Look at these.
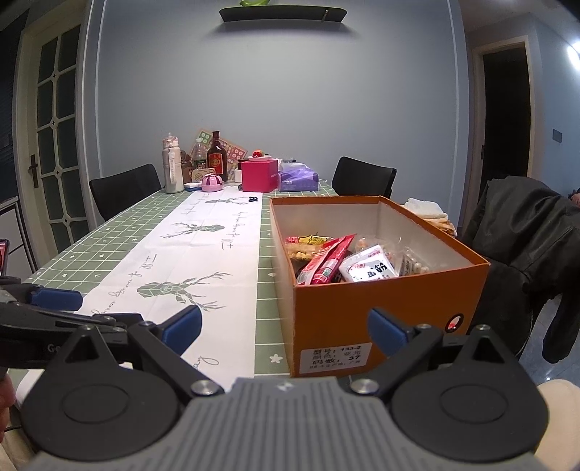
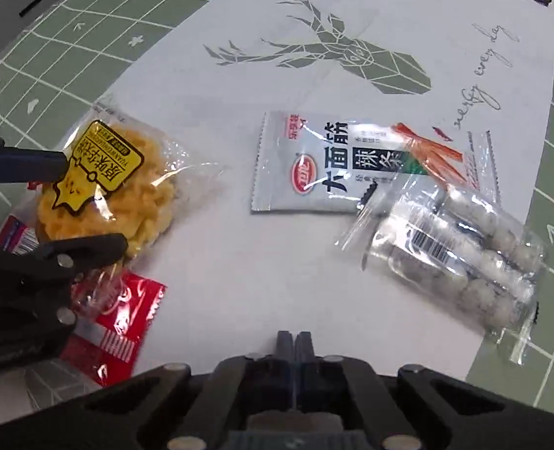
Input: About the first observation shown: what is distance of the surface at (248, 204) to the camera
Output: 87.5 centimeters
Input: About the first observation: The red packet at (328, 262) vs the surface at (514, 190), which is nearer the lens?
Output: the red packet at (328, 262)
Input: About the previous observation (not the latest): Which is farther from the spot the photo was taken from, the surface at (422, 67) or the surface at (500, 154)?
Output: the surface at (500, 154)
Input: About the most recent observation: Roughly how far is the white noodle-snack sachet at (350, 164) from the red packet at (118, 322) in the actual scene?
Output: 14.6 centimeters
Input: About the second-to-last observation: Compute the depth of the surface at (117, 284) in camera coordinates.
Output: 40.8 centimeters
